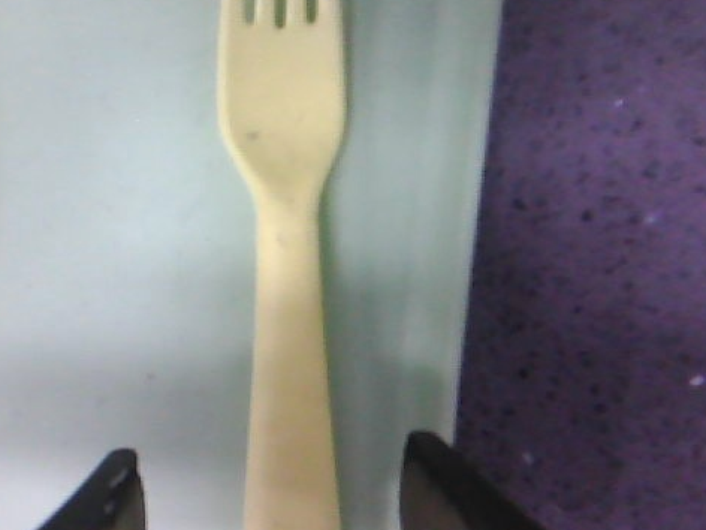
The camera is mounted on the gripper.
How far is the plate at 42,313 displaced sideways from the gripper fingers?
[a] left: 5.0 cm [b] right: 5.0 cm
Answer: [a]
How far is the yellow fork at 281,102 from where the fingertips are?
[a] 15.3 cm [b] 3.9 cm [c] 30.2 cm [d] 7.8 cm
Answer: [d]
How far in the gripper's pointing direction does the plate at 42,313 lie beyond the fingertips?
[a] 1.1 cm [b] 4.5 cm [c] 8.9 cm [d] 2.3 cm
Answer: [b]
